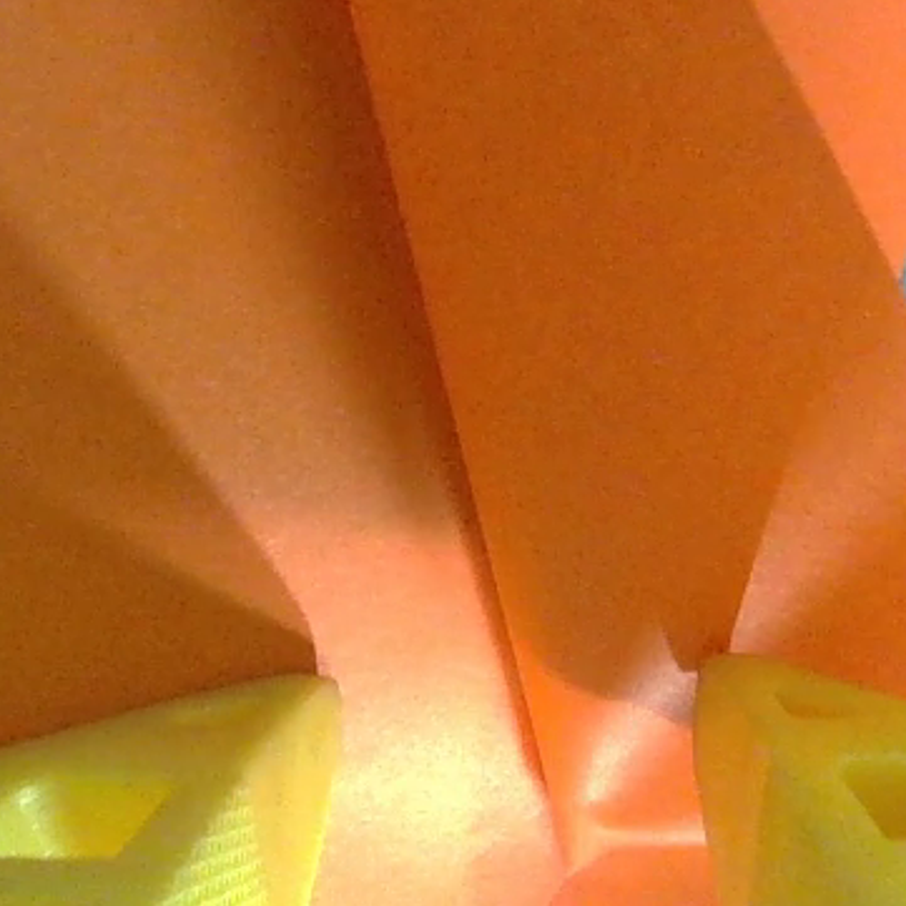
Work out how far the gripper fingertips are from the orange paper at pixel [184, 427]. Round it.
~0.04 metres
